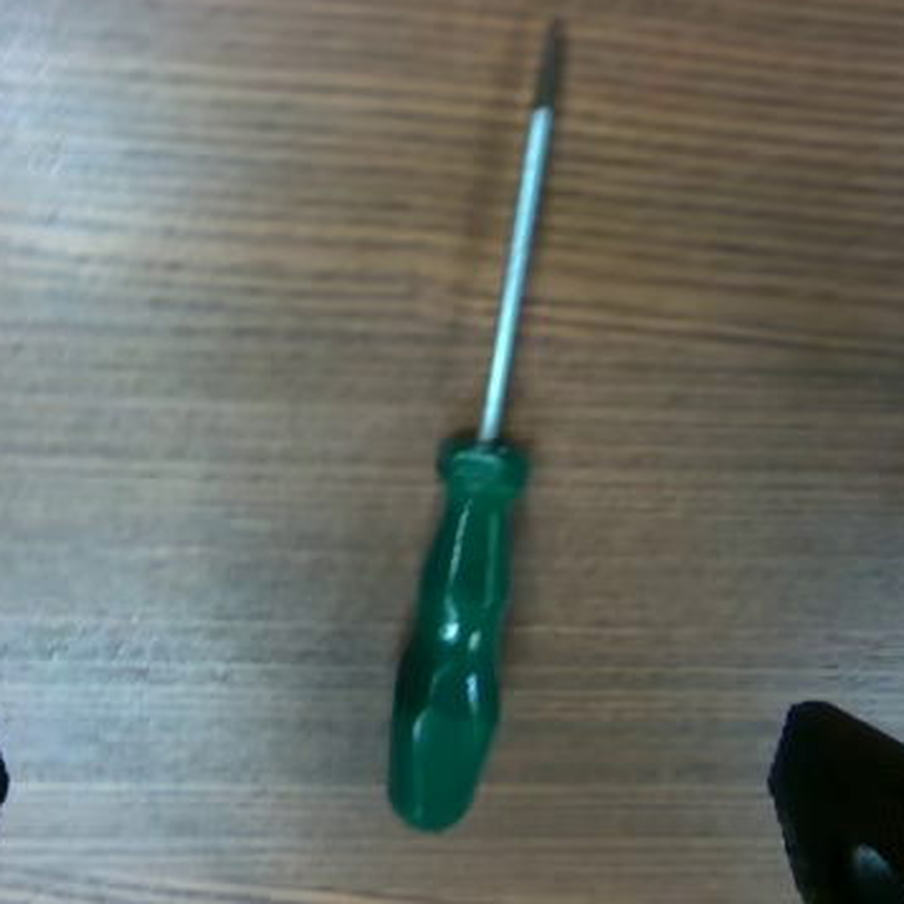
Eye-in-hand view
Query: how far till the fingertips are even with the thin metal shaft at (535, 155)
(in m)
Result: 0.066 m
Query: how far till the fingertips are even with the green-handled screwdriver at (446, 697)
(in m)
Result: 0.037 m
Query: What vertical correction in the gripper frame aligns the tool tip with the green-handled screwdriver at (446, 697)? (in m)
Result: down by 0.027 m
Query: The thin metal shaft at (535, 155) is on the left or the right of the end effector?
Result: right
